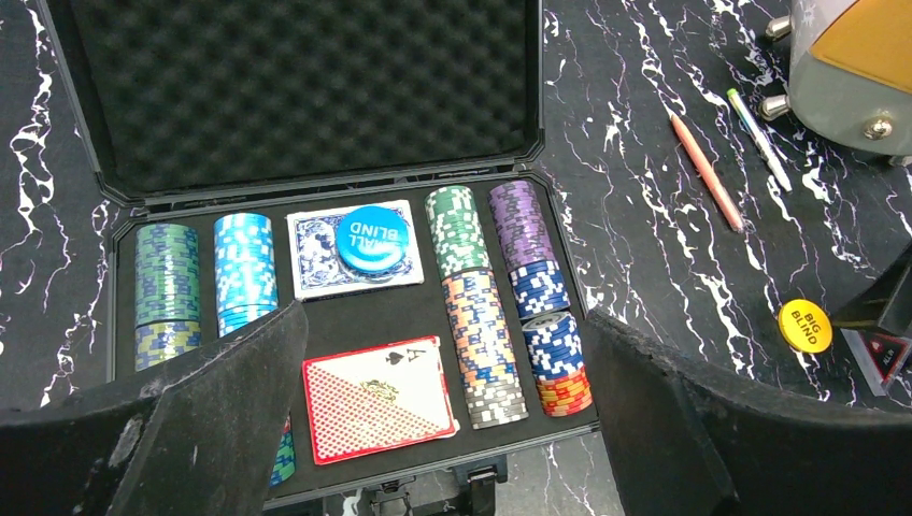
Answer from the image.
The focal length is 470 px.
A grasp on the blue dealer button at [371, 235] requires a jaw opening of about five centimetres.
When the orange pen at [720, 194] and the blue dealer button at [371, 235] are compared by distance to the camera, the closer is the blue dealer button.
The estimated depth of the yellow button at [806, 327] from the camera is forty-three centimetres.
